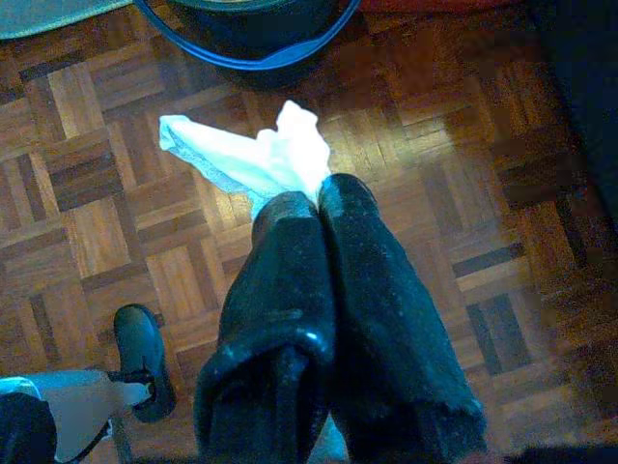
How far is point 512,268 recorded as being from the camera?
25.61 inches

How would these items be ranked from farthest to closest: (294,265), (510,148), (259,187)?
(510,148)
(259,187)
(294,265)

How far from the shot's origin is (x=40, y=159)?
2.239 feet

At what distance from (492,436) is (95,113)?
2.887 feet

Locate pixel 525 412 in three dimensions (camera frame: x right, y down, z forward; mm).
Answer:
(370, 308, 654)

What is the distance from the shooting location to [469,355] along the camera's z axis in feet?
2.165

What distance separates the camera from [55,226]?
681mm

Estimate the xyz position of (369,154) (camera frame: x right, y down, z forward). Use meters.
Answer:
(0.105, -0.127, 0.657)

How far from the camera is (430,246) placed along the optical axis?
657 millimetres

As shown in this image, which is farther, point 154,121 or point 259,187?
point 154,121

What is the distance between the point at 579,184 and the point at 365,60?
0.411m

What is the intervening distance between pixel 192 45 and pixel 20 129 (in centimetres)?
43.1

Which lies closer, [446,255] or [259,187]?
[259,187]

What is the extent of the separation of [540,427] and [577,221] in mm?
351

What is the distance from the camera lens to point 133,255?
26.36 inches

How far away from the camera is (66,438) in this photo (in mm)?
363

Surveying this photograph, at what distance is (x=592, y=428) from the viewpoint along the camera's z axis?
2.120ft

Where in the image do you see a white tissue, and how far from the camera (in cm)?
(253,159), 9.6 cm
